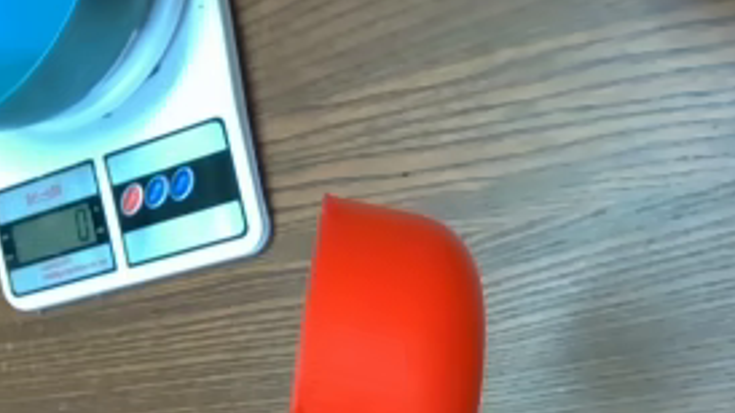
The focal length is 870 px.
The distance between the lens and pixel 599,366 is 34 cm.
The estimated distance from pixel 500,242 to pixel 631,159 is 6 cm.
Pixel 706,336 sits 33 cm from the camera.
